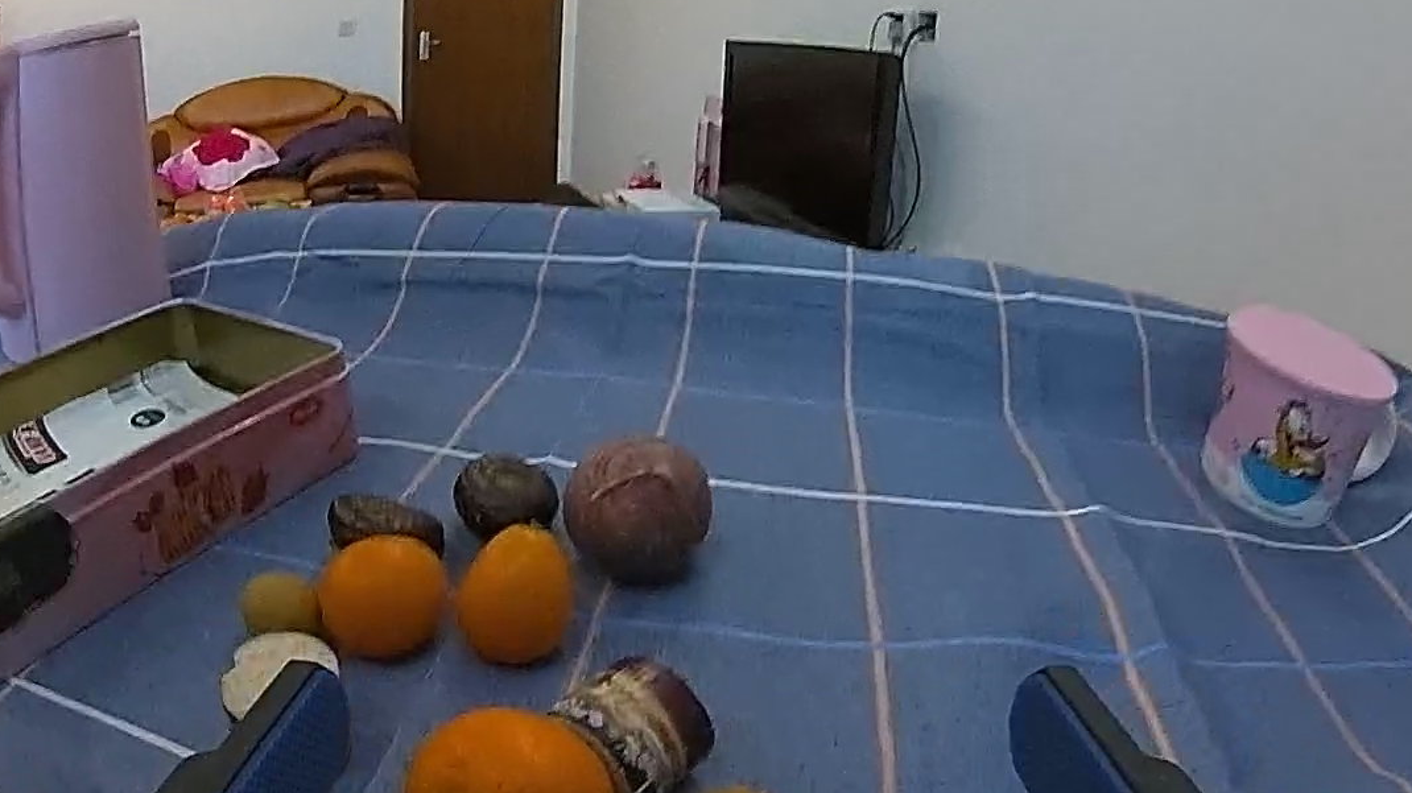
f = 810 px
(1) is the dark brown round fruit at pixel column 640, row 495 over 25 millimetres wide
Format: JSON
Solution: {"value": true}
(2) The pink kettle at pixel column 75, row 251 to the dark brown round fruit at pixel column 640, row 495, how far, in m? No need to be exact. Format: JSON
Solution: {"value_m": 0.42}
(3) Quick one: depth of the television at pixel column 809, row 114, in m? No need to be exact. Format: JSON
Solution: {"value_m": 1.79}
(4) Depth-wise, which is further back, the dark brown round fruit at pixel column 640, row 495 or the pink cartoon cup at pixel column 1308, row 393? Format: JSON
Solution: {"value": "pink cartoon cup"}
